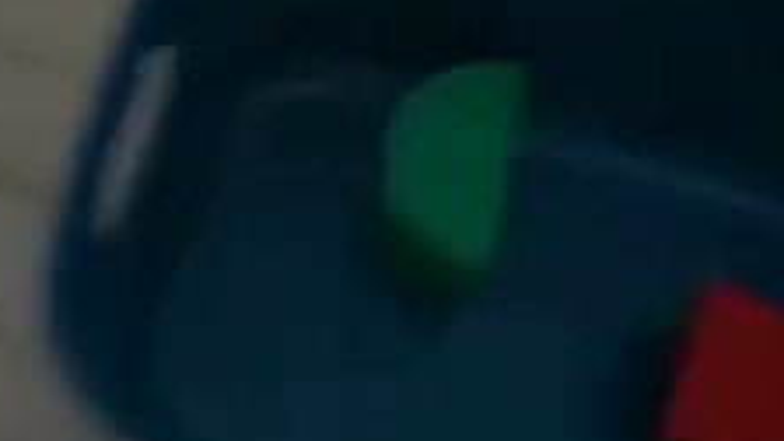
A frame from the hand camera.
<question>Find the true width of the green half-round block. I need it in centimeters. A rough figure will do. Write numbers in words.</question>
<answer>two centimetres</answer>
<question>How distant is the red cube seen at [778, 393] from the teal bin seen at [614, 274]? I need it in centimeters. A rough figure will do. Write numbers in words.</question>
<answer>four centimetres</answer>
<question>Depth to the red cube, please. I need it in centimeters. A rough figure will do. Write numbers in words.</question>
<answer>twenty centimetres</answer>
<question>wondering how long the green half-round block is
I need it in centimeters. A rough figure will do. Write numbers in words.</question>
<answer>four centimetres</answer>
